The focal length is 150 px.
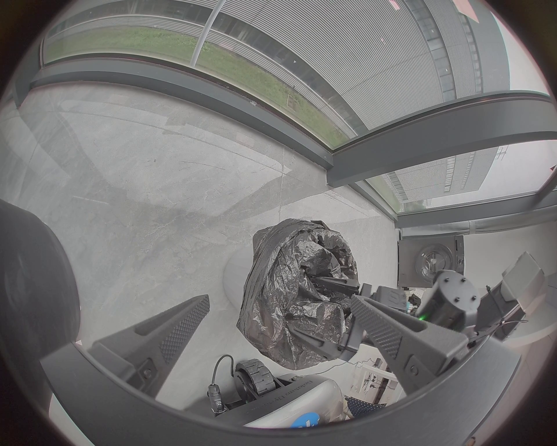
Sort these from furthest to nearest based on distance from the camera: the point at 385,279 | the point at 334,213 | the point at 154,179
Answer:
the point at 385,279
the point at 334,213
the point at 154,179

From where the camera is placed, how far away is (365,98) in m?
0.330

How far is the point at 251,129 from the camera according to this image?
1.419 ft

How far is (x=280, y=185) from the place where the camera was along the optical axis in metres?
0.501

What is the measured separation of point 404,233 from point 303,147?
1.990 metres

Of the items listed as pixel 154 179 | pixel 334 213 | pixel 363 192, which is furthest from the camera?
pixel 363 192

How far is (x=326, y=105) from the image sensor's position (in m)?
0.385

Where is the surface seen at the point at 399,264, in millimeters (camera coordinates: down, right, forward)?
(525, 1530, 1577)

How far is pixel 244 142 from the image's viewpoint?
414 mm

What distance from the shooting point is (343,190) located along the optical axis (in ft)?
2.534

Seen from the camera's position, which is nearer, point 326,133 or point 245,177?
point 245,177

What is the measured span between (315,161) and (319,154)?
33mm

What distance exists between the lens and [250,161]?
1.399 ft

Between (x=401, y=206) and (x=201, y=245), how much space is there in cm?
172.4

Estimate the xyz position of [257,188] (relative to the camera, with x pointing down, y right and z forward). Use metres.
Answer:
(-0.105, -0.065, 0.440)

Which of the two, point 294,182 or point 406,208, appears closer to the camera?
point 294,182

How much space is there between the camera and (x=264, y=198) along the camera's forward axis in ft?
1.499

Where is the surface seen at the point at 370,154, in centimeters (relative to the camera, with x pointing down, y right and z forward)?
(-26.4, 34.8, 48.6)

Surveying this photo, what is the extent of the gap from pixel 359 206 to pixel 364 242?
0.235m

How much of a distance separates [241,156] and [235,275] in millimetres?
330

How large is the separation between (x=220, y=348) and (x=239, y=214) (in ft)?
1.215

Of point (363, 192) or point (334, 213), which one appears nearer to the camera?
point (334, 213)

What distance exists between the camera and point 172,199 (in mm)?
287
